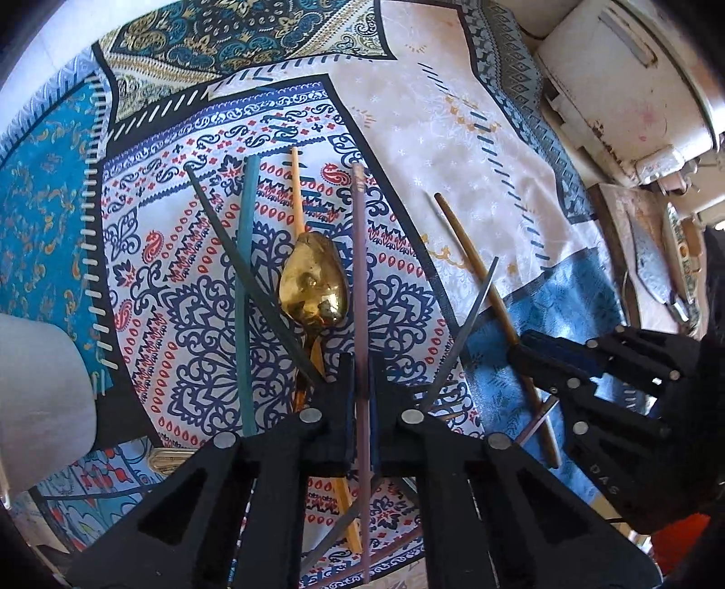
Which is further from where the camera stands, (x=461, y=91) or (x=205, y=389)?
(x=461, y=91)

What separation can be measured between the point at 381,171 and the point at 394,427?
5.32 inches

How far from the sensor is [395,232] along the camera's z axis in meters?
0.147

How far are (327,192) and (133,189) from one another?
4.79 inches

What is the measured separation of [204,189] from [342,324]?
0.344ft

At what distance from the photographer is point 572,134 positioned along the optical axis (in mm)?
225

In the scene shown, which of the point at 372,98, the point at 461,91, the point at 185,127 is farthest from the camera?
the point at 461,91

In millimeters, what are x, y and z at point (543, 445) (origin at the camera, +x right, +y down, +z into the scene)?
(136, 116, 154)

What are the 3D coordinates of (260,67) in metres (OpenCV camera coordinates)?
(-0.076, -0.165, 0.144)

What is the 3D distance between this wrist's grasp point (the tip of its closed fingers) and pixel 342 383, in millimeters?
35

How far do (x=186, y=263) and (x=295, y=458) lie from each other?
0.108m

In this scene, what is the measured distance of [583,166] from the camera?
23.2 cm

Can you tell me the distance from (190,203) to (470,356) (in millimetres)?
177

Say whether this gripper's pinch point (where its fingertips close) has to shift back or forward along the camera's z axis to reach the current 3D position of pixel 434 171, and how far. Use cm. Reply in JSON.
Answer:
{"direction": "forward", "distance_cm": 3.2}

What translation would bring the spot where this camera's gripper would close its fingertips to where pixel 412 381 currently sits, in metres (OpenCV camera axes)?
(0.025, 0.011, 0.005)

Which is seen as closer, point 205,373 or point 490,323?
point 205,373

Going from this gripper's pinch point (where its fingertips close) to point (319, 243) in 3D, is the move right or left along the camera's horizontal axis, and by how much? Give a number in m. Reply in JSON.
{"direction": "left", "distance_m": 0.021}

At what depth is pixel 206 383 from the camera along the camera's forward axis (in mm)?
114

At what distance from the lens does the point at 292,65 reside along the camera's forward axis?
0.487ft

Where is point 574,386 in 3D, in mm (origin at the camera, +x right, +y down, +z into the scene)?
(106, 47, 104)

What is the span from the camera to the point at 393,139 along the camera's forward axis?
0.525 feet

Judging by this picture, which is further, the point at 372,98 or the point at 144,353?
the point at 372,98

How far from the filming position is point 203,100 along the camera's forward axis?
0.438 feet

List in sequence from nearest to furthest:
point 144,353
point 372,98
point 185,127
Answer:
point 144,353
point 185,127
point 372,98

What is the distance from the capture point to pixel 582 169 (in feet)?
0.751

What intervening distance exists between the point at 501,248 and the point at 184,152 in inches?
8.20

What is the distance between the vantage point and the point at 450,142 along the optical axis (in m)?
0.172
